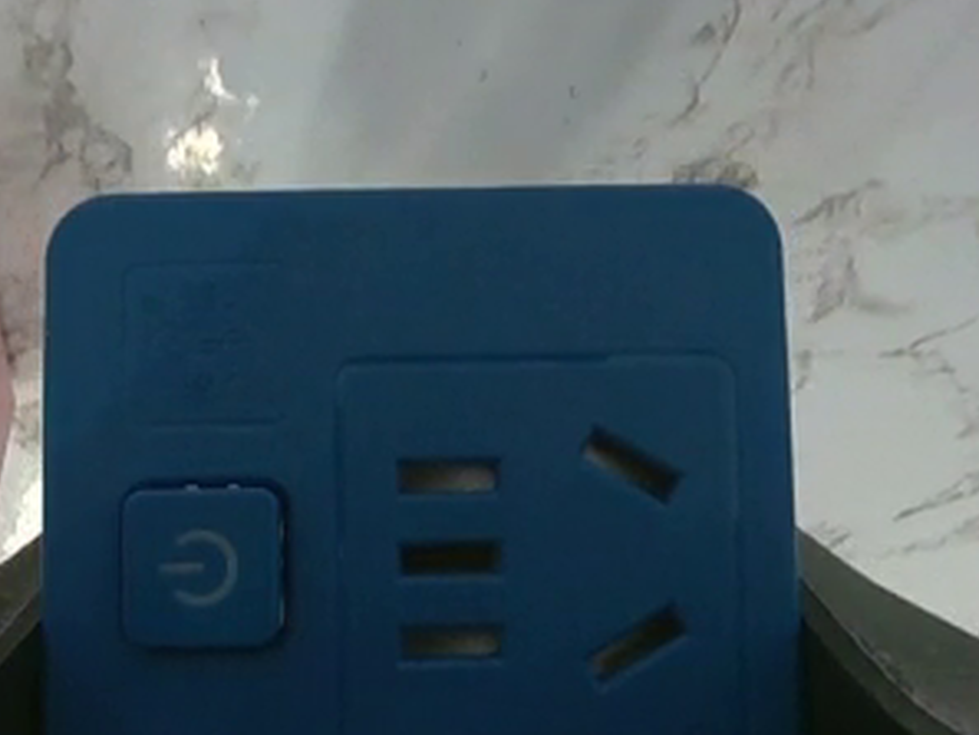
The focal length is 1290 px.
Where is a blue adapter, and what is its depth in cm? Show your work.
Location: (423, 571)
Edges: (45, 577), (797, 565)
Apparent size = √((797 - 45)² + (577 - 565)²) = 752 px
Actual size ≈ 5.8 cm
Depth = focal length × actual size / apparent size = 1290 × 5.8 / 752 = 9.9 cm
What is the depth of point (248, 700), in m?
0.10
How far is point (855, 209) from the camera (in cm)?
20.8
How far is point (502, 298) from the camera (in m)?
0.10
